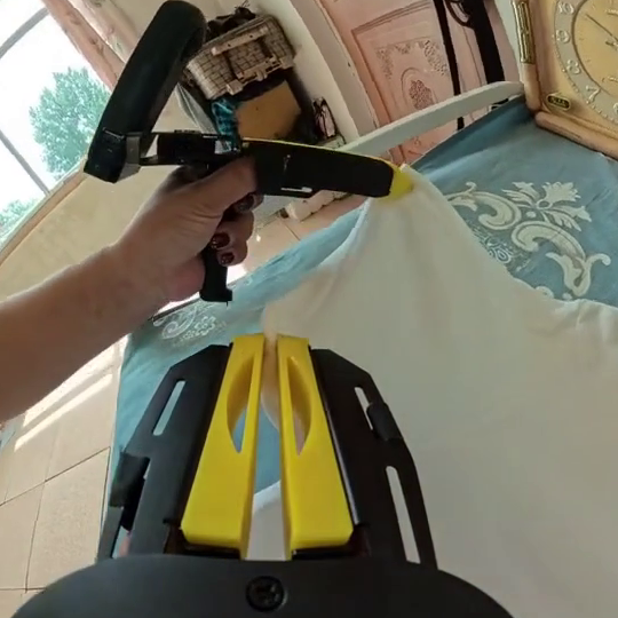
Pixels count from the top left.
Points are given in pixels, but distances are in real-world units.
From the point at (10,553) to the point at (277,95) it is 2.85 m.
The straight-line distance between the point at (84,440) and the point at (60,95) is 2.39 m.
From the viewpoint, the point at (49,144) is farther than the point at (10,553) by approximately 0.92 m.
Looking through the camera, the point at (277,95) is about 1.51 m away.
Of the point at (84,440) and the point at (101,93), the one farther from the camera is the point at (101,93).
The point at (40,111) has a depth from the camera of 1.63 m.
